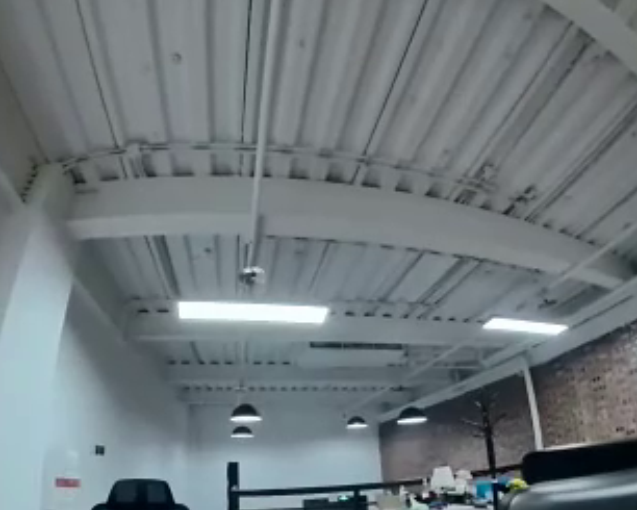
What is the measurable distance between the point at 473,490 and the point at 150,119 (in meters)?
3.737

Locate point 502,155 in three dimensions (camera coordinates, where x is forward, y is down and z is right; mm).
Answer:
(2081, -702, 1191)

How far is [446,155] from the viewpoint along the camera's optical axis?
2069 millimetres

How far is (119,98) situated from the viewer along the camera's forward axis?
58.82 inches

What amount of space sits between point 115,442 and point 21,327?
1.940 meters

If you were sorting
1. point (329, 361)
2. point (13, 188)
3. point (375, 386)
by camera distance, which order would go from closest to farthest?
point (13, 188) → point (329, 361) → point (375, 386)

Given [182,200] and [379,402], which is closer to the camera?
[182,200]

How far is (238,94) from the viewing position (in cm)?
163.8

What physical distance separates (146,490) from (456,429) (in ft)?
14.943

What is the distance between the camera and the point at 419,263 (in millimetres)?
2839

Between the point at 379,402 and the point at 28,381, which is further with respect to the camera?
the point at 379,402

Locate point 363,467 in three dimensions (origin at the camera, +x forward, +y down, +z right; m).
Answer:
(3.679, 2.817, 0.731)

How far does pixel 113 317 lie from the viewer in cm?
249.9

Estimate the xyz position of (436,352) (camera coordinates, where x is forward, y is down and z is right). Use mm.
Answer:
(4065, 1216, 1604)

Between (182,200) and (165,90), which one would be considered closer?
(165,90)

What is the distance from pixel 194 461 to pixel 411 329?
3.289 metres

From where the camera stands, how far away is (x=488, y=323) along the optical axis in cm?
276.2

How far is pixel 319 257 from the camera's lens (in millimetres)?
2713

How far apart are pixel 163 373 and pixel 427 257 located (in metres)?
3.636

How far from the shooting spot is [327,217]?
1927 millimetres

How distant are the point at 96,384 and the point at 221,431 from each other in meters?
2.156

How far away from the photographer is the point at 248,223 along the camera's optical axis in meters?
1.870

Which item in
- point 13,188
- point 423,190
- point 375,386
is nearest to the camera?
point 13,188
